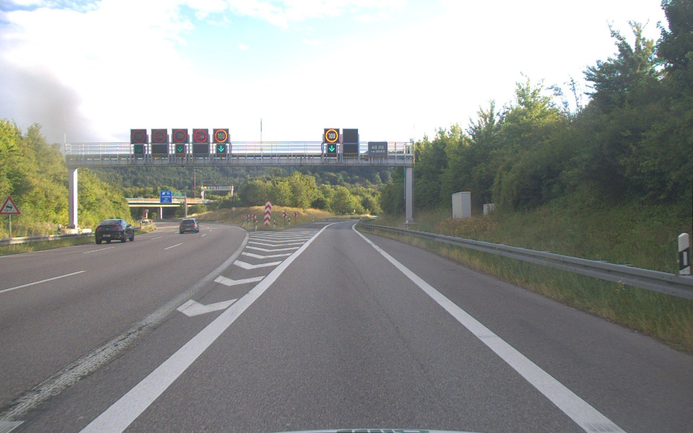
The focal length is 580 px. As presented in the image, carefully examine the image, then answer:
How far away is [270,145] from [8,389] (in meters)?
48.7

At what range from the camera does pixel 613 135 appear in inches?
759

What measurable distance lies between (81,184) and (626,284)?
64.1 metres

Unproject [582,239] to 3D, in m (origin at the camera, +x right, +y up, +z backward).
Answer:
(7.45, -0.83, -18.82)

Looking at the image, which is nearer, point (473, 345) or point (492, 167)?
point (473, 345)

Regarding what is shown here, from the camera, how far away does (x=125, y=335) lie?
7564mm

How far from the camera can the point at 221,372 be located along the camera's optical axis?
5.86m

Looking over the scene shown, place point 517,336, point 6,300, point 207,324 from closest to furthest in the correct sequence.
point 517,336
point 207,324
point 6,300

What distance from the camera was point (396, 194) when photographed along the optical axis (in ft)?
261

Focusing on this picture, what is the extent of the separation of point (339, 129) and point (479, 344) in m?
45.3

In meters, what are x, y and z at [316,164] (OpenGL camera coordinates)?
(-3.23, 4.17, -52.37)

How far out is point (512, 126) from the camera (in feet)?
129

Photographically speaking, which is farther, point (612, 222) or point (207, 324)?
point (612, 222)

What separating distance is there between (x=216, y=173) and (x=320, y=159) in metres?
9.30

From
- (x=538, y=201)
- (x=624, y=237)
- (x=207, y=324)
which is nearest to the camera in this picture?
(x=207, y=324)

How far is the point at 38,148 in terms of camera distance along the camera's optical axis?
79084 millimetres

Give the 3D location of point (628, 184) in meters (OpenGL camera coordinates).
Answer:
(9.74, 0.94, -20.58)

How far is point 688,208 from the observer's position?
53.2ft

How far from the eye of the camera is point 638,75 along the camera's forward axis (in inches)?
1002

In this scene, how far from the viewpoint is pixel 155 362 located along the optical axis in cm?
619

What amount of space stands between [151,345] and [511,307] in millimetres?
6291

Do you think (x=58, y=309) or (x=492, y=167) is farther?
(x=492, y=167)

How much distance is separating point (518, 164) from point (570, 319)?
81.4 feet
